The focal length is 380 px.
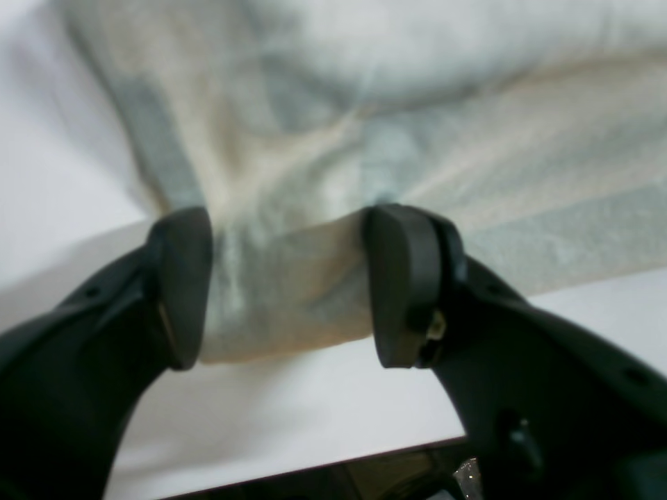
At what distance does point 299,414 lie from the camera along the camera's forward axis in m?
0.156

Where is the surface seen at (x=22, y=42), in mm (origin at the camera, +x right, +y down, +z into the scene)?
(-101, -67, 113)

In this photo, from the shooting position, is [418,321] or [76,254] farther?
[76,254]

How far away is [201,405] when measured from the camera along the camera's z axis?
156 mm

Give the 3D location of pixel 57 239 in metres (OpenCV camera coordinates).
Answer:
(-0.105, -0.004, 0.134)

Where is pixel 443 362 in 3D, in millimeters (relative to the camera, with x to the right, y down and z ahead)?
(26, 27, 92)

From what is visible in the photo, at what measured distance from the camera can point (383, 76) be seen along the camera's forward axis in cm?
11.9

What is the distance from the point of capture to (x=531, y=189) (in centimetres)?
13.6

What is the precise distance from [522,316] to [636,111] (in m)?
0.101

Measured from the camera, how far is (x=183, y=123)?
119mm

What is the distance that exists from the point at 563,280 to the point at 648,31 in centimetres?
8.1

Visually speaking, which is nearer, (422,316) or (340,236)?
(422,316)

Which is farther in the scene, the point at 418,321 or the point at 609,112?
the point at 609,112

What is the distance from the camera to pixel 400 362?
0.093m

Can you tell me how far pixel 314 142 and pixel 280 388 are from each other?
0.319 feet

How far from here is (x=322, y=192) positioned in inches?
5.05

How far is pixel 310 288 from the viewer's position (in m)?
0.137

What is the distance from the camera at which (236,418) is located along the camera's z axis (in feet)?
0.517

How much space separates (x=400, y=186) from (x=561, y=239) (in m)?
0.060
